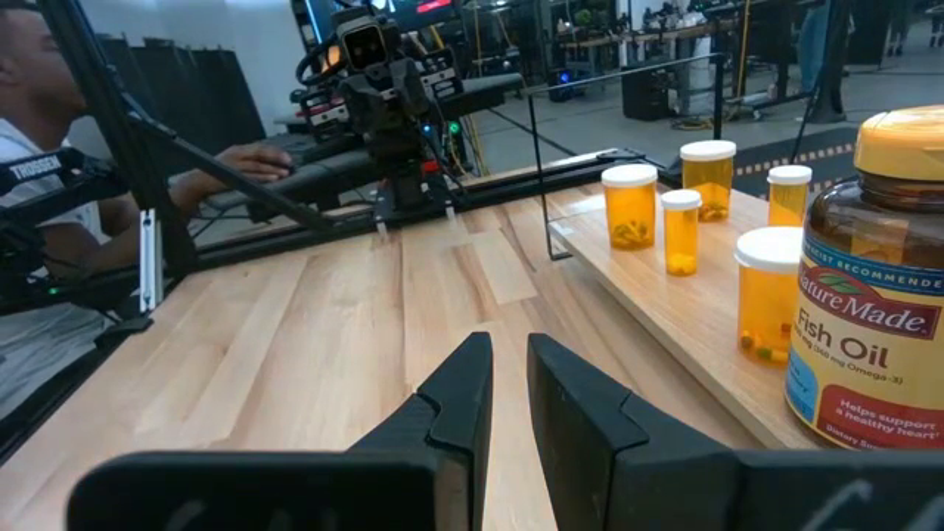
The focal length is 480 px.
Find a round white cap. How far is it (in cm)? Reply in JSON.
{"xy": [713, 149], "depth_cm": 42.1}
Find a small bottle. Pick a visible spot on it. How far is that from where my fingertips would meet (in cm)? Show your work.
Where the fingertips would meet: at (515, 349), depth ≈ 10.9 cm
Small bottle: at (683, 199), depth ≈ 34.6 cm
Forward = object depth - fingertip depth = 34.6 - 10.9 = 23.7 cm
Right of the fingertips ≈ 14.5 cm
Down from the fingertips ≈ -6.8 cm
Straight-line distance = sqrt(forward^2 + right^2 + down^2) = sqrt(23.7^2 + 14.5^2 + (-6.8)^2) = 28.6 cm
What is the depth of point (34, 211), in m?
0.724
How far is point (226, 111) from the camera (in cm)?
433.5
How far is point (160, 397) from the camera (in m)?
0.426
